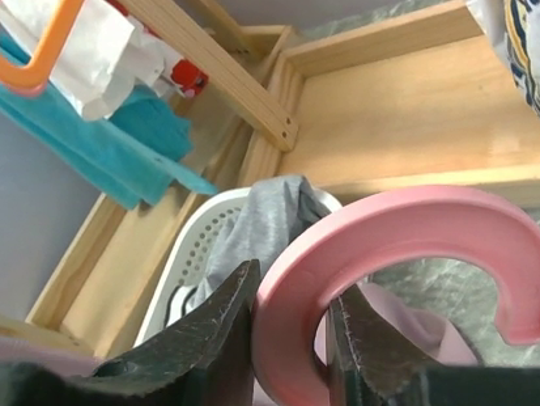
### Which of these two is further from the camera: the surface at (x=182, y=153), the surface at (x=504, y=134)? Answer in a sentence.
That would be the surface at (x=182, y=153).

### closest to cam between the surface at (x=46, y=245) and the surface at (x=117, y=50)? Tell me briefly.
Going with the surface at (x=117, y=50).

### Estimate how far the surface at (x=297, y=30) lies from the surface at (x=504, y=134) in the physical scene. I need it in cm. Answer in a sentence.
They're about 36.2 cm apart.

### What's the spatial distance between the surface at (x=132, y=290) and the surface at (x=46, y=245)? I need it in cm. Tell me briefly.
Estimated: 18.9 cm.

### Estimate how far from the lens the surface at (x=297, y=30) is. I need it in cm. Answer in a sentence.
That's 74.2 cm.

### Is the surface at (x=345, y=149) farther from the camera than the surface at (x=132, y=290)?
no

